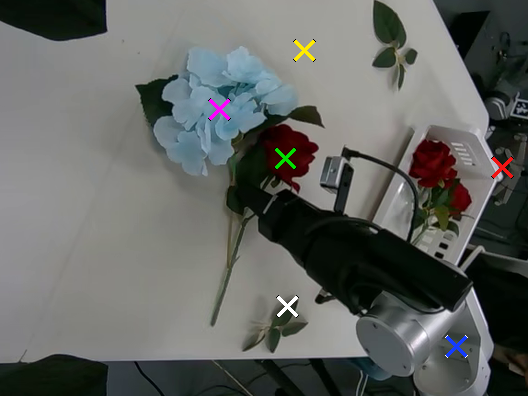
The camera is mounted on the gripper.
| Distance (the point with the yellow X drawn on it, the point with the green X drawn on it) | 16.7 cm. |
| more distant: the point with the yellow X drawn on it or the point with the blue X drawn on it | The point with the yellow X drawn on it. |
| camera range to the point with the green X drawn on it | 45.2 cm. |
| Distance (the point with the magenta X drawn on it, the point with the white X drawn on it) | 41.5 cm. |
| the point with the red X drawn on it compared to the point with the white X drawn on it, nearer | The point with the white X drawn on it. |
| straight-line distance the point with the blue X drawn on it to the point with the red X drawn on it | 343.9 cm. |
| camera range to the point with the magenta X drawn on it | 35.9 cm. |
